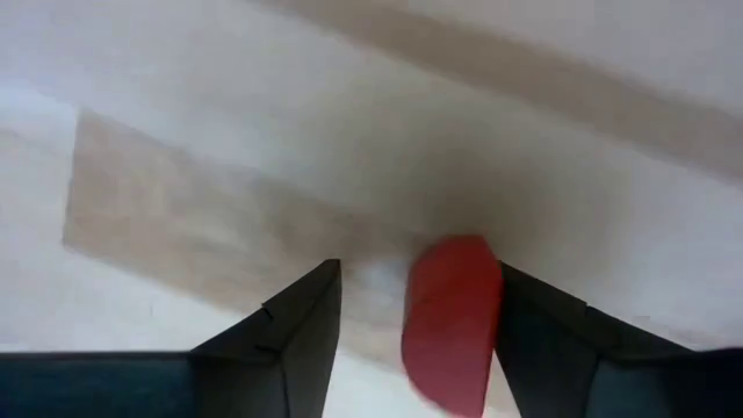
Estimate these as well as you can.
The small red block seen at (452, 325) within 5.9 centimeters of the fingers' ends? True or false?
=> true
